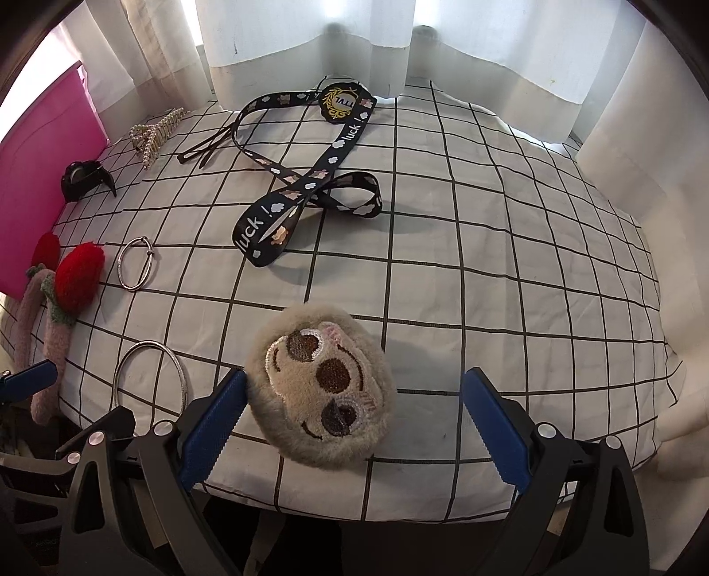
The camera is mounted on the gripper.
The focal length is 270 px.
pixel of the fuzzy round sloth plush: (321, 385)
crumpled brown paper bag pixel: crumpled brown paper bag not found
